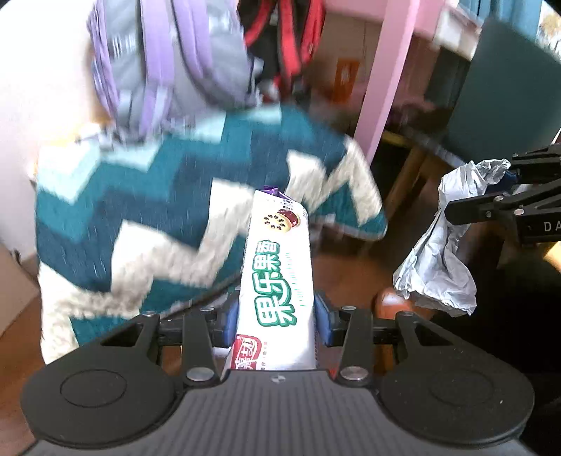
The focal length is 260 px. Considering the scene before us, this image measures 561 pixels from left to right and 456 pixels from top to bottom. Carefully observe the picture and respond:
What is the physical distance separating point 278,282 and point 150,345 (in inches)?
2.49

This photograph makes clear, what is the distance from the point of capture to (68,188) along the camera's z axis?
0.35m

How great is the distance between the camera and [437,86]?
117.8cm

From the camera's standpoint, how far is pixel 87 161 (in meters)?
0.40

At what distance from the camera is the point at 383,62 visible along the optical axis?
415mm

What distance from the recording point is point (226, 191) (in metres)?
0.37

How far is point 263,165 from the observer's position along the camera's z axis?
1.374 feet

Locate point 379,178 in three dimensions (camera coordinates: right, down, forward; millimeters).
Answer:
(264, -143, 638)

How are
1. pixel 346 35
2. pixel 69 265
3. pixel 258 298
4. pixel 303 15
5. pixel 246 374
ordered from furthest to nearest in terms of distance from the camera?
pixel 346 35, pixel 303 15, pixel 69 265, pixel 258 298, pixel 246 374

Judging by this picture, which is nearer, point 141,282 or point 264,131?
point 141,282

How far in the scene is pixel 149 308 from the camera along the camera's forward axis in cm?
37.3

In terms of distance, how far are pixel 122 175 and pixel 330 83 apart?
2.738 ft

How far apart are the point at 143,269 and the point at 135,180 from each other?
157mm

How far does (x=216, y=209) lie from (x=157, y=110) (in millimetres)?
263

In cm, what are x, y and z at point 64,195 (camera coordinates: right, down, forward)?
(-36.7, -6.5, 33.8)

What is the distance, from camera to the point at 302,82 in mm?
534
